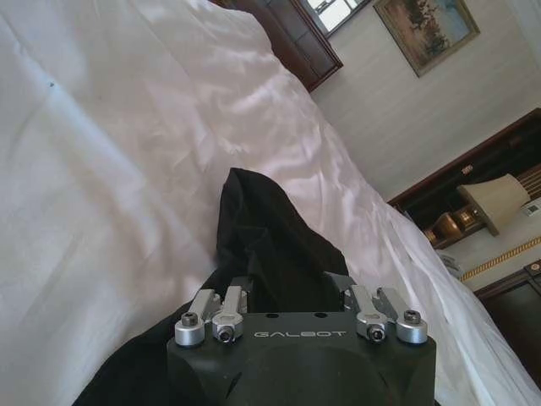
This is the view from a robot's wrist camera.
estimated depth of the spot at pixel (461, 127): 132.1 in.
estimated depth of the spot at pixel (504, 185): 88.9 in.
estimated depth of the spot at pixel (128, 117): 10.0 in.
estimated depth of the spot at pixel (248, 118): 21.2 in.
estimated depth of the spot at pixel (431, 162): 139.2 in.
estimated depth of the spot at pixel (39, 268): 5.6 in.
